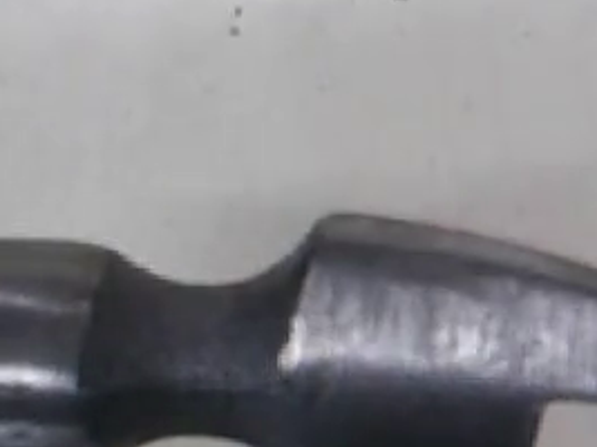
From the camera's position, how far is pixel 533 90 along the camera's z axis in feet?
0.522

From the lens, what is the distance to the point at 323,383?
0.102 m

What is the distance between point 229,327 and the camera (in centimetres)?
10.6

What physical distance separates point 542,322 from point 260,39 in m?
0.072

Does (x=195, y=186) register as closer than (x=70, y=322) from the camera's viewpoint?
No

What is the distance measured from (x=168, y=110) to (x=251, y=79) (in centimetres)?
1.3

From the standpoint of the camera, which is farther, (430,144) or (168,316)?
(430,144)

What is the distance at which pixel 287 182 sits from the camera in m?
0.164

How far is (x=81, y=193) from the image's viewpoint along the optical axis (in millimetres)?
165

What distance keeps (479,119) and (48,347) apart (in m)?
0.079

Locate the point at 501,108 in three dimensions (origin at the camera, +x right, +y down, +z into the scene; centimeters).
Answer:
(3.0, -1.7, 16.0)

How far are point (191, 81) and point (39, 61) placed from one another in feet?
0.070

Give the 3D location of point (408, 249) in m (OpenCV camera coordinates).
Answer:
(0.011, 0.002, 0.106)

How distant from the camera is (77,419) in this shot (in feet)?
0.346

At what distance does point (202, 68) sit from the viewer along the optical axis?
0.161 meters

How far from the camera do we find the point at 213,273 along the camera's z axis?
16.8 centimetres

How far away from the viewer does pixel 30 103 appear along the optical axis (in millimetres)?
163

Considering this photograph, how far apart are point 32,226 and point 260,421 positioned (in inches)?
2.92

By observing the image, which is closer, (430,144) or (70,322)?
(70,322)

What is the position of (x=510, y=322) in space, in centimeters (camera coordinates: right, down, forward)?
(2.0, 0.9, 10.4)
